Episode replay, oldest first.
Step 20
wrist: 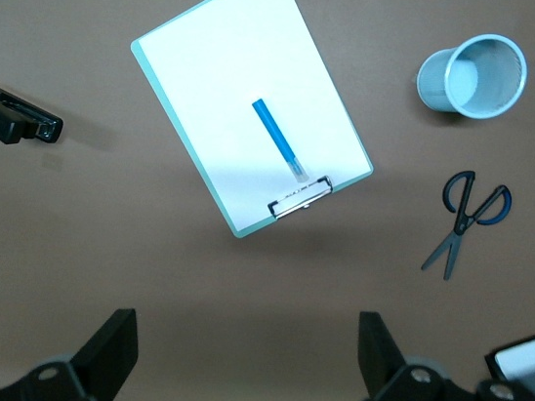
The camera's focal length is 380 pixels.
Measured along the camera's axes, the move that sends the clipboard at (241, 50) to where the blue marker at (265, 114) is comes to 3 cm right, 9 cm down and 1 cm forward.
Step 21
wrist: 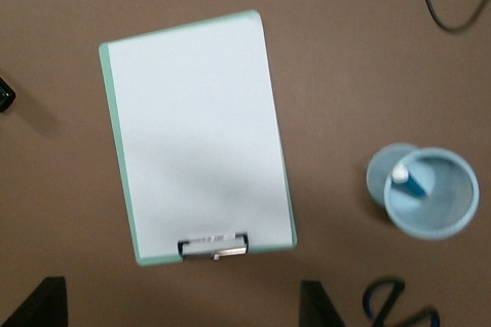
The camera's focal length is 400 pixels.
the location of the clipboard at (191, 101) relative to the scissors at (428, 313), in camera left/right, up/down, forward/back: 30 cm left, 27 cm up and 4 cm forward
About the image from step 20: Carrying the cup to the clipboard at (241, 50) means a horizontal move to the left in the frame.
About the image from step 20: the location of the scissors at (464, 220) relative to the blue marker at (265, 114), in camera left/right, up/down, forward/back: 28 cm right, 15 cm down and 3 cm forward
